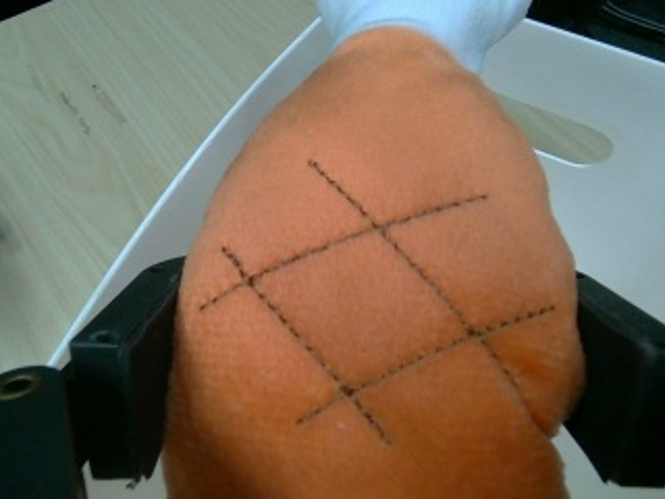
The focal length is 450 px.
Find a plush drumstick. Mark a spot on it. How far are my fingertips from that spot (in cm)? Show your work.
Where the fingertips would meet: pixel (348, 275), depth ≈ 11.2 cm
Plush drumstick: pixel (377, 379), depth ≈ 6.4 cm
Ahead = object depth - fingertip depth = 6.4 - 11.2 = -4.8 cm
Right of the fingertips ≈ 0.0 cm
Down from the fingertips ≈ 1.2 cm
Total distance = sqrt(ahead^2 + right^2 + down^2) = sqrt((-4.8)^2 + 0.0^2 + 1.2^2) = 4.9 cm
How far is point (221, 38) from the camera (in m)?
0.382
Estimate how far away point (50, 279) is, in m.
0.289
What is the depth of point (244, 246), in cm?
7.0
